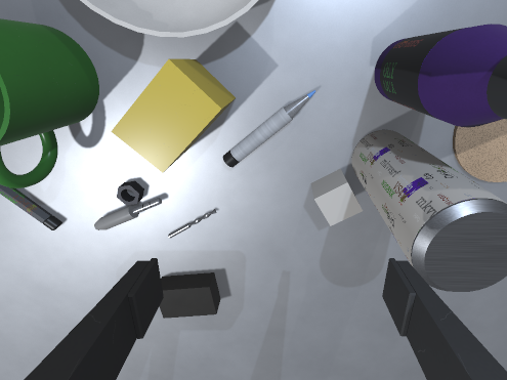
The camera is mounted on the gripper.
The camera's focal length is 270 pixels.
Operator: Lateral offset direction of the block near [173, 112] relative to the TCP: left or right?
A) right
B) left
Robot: B
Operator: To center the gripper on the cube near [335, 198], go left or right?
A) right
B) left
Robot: A
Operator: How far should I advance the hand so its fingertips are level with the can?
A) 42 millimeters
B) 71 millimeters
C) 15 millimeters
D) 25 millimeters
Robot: D
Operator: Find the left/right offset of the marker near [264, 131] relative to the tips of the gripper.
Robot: 9 millimeters left
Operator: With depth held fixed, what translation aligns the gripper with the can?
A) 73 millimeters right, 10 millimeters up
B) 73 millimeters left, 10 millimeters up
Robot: A
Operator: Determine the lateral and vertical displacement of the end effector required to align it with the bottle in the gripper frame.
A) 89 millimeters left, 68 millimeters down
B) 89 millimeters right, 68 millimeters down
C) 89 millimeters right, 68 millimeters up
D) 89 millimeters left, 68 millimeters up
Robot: C
